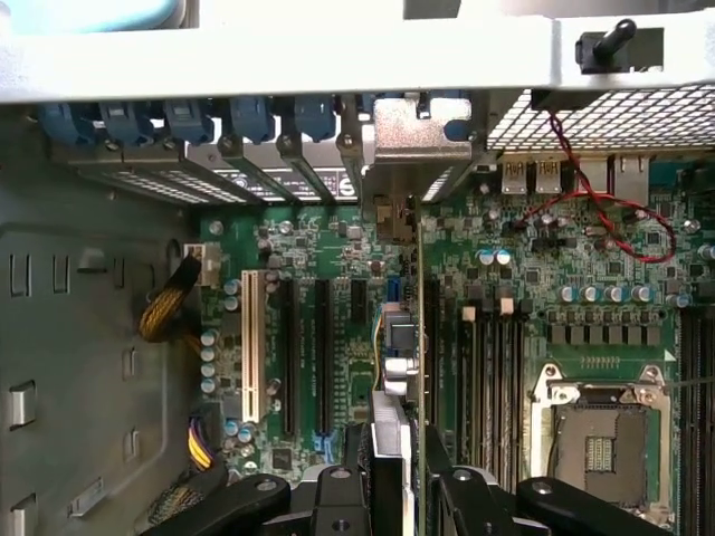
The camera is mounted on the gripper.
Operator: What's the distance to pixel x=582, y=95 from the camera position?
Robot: around 112 mm
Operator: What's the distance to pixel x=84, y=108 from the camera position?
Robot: around 141 mm
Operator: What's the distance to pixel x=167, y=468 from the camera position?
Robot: around 236 mm
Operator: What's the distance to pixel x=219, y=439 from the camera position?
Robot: around 258 mm
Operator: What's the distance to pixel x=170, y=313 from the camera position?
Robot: around 196 mm
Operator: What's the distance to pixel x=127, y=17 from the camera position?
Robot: around 247 mm
